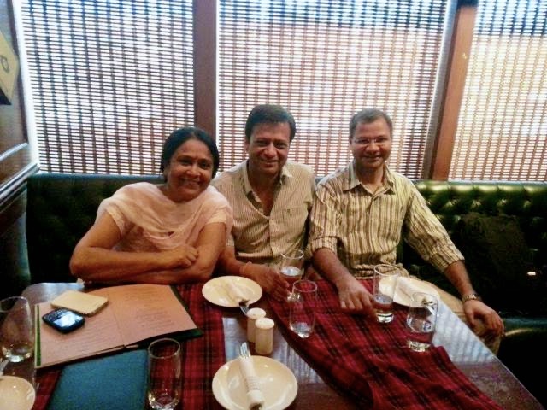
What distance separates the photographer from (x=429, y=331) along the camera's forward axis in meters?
1.16

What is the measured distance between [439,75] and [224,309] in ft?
7.05

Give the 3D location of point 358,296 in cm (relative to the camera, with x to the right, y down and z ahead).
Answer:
(28, 30, 130)

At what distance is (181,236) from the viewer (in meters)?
1.69

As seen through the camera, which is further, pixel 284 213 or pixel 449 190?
pixel 449 190

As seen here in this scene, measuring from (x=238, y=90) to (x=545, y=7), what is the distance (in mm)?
2032

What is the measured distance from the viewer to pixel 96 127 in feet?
8.04

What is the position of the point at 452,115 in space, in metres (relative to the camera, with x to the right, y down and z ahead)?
(1.18, -0.59, 2.57)

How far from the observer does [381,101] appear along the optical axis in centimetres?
257

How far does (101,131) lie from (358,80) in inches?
65.4

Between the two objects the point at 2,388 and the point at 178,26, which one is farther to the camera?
the point at 178,26

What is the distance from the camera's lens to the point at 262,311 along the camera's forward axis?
1.14 metres

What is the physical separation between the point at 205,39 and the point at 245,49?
0.81 ft

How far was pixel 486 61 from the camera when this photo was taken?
2.54 metres

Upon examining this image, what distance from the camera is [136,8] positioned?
228 centimetres

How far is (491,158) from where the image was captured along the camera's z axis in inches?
109

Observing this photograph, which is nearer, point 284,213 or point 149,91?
point 284,213

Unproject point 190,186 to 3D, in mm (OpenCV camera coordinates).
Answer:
(-360, -79, 1693)

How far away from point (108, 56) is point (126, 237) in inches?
49.1

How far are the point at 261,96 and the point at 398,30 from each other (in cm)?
95

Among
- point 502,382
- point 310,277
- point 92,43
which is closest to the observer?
point 502,382

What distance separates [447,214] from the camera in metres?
2.49

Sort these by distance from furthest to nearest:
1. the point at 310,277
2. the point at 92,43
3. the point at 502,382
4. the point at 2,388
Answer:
the point at 92,43 → the point at 310,277 → the point at 502,382 → the point at 2,388
